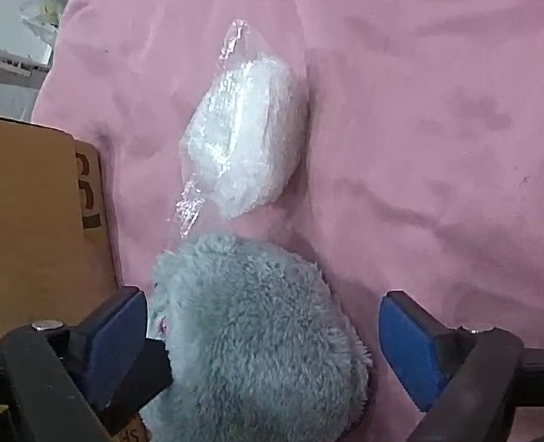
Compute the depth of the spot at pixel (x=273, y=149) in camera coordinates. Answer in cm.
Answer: Around 20.4 centimeters
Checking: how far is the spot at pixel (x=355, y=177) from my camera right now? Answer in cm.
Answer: Around 20.5 centimeters
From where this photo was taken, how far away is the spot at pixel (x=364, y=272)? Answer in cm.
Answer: Around 19.9 centimeters
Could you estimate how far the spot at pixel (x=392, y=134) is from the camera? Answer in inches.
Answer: Around 7.7 inches
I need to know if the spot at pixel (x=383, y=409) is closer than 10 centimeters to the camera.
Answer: No
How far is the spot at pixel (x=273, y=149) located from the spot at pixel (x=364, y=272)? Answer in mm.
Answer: Around 54 millimeters
